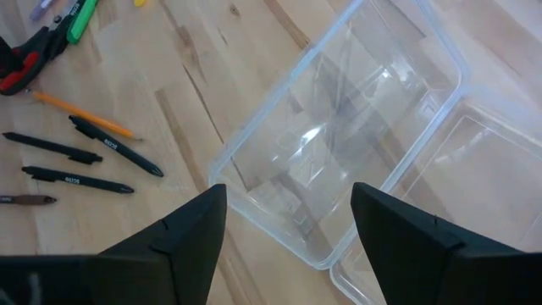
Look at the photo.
So if the arm pushes the gripper 100 mm forward, do the fingertips end up past the dark pen @ (85, 127) or not? Reply YES or NO. Answer: NO
With a forward move of 600 mm, do the fingertips end up beyond where they'd be level with the green pen @ (80, 22)? Reply YES or NO. Answer: YES
To close up the space between the gripper and the dark pen @ (85, 127), which way should the gripper move sideways? Answer: Left
To withdraw sideways from the green pen @ (80, 22), should the gripper move to the left or to the right? Answer: Right
The dark pen @ (85, 127) is the goal: which vertical direction on screen gets the green pen @ (80, 22) there? Answer: Down
